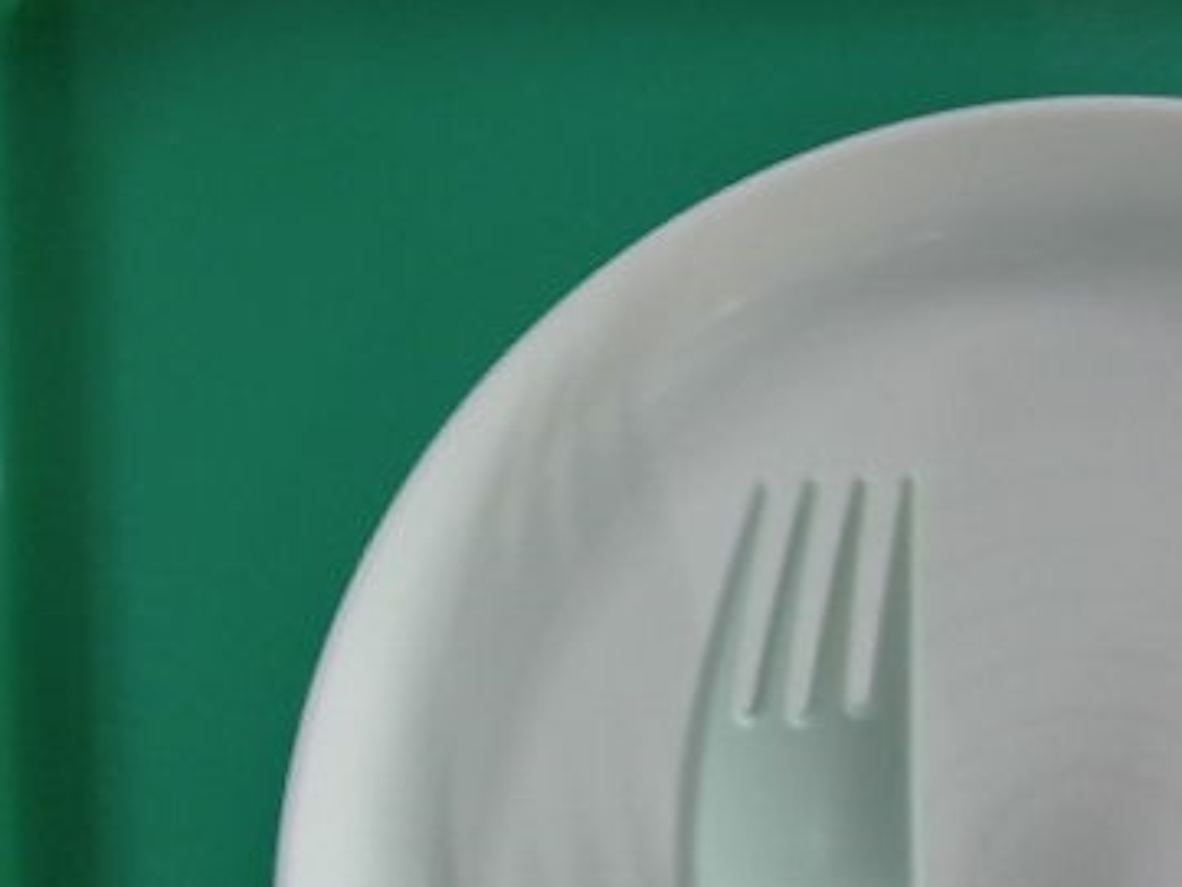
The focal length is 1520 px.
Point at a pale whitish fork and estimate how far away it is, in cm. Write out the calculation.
Location: (797, 842)
Edges: (682, 875), (915, 875)
Apparent span = 915 - 682 = 233 px
Actual span ≈ 2.5 cm
Depth = focal length · actual span / apparent span = 1520 · 2.5 / 233 = 16.3 cm
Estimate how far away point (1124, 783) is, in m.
0.182
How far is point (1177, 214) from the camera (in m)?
0.179
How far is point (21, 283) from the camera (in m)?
0.190
